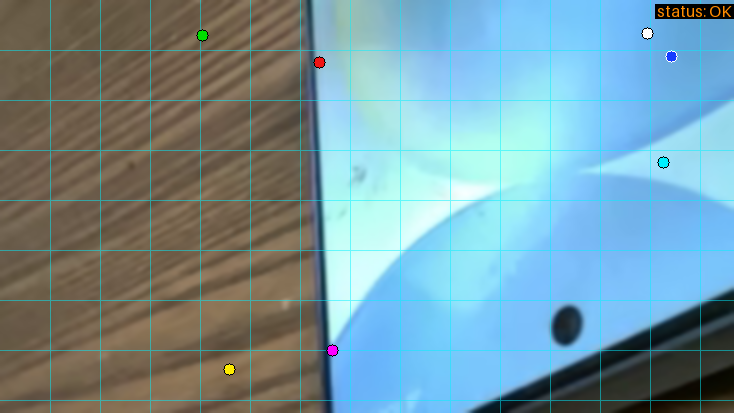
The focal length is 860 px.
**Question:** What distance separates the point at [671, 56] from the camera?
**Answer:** Around 8.6 cm.

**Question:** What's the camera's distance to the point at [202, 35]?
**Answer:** Around 16.5 cm.

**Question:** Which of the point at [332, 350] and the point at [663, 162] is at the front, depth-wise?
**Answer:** The point at [663, 162].

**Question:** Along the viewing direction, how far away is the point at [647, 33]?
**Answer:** Around 8.8 cm.

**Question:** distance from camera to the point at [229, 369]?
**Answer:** Around 12.4 cm.

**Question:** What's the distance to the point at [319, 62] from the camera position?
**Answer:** Around 12.6 cm.

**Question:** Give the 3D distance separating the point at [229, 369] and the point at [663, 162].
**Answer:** Around 6.9 cm.

